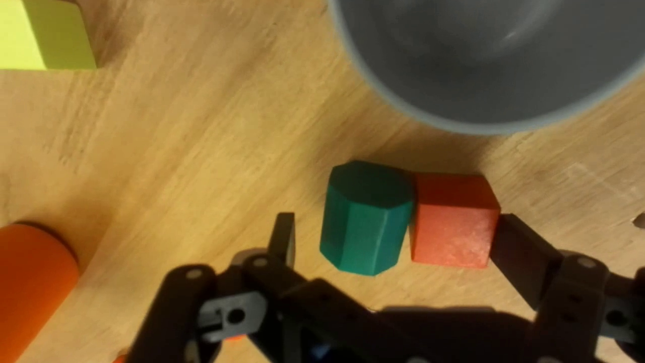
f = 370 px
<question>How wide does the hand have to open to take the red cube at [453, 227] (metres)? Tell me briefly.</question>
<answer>About 0.033 m across.</answer>
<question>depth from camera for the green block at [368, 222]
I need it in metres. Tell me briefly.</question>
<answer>It's roughly 0.149 m from the lens.</answer>
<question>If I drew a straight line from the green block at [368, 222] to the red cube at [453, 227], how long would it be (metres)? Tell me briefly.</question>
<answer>roughly 0.035 m</answer>
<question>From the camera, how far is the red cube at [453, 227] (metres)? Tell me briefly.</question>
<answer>About 0.152 m from the camera.</answer>
